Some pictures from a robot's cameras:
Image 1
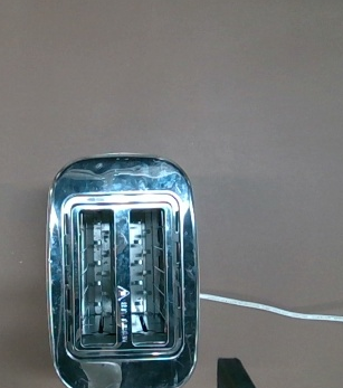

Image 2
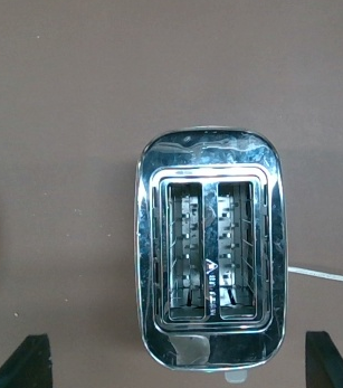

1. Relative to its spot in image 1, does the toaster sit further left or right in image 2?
Right.
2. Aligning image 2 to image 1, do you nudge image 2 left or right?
Left.
